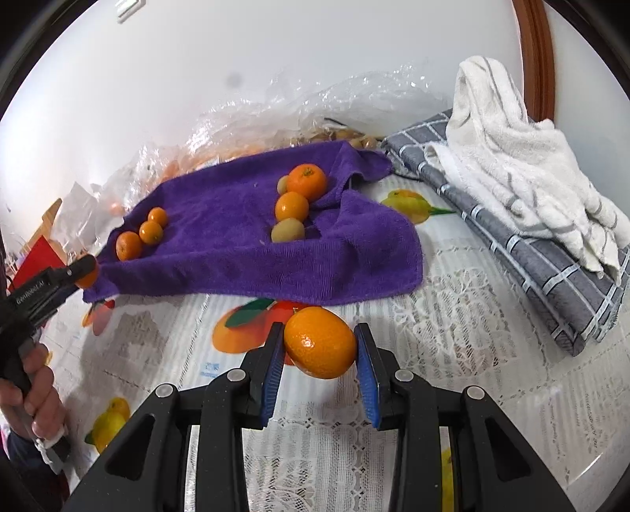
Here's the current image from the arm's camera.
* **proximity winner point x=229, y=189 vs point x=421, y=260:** point x=421, y=260
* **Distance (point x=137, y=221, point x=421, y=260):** 38 cm
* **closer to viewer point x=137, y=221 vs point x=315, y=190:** point x=315, y=190
